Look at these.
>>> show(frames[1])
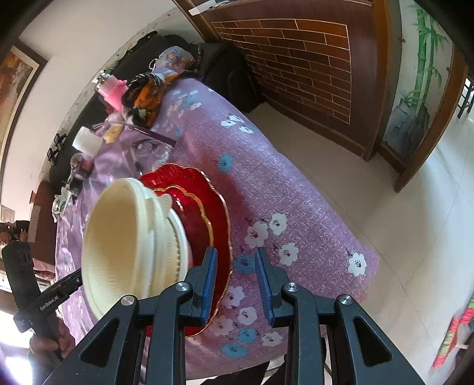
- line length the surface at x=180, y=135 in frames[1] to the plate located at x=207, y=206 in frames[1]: 16.7 centimeters
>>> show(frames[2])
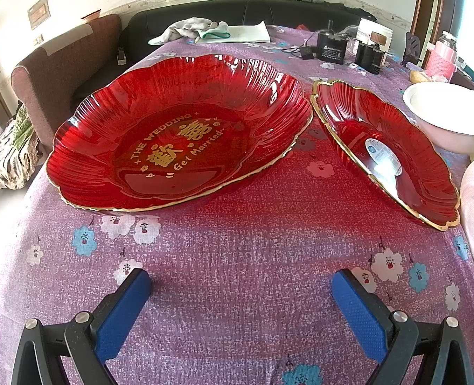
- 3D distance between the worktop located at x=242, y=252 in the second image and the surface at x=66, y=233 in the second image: 13.2 centimeters
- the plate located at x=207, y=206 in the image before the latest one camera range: 17.8 centimeters
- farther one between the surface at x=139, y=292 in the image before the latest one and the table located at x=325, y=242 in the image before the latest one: the table located at x=325, y=242 in the image before the latest one
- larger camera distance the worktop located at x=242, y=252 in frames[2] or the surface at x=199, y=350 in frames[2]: the worktop located at x=242, y=252 in frames[2]
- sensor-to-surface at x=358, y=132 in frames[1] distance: 68.9 centimeters
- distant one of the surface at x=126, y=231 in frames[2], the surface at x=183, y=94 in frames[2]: the surface at x=183, y=94 in frames[2]
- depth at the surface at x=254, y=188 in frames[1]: 18.3 centimeters
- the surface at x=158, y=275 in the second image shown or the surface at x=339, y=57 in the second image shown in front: the surface at x=158, y=275 in the second image shown
